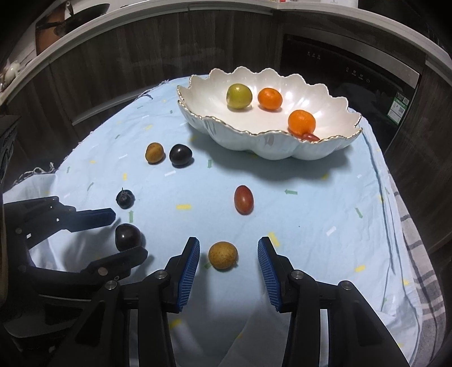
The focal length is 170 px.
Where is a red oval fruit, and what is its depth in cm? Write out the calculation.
Location: (243, 200)
Opposite edges: (243, 185), (243, 214)
Span in pixels = 214 - 185 = 29 px
True span ≈ 2.9 cm
Distance from the camera = focal length · true span / span in pixels = 170 · 2.9 / 29 = 17.0 cm
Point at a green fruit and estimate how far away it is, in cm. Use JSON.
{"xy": [239, 96], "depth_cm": 26.0}
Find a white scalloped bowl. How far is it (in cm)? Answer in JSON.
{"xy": [198, 97], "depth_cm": 25.7}
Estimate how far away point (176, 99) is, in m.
0.338
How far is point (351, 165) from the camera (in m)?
0.212
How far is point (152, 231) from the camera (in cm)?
15.4
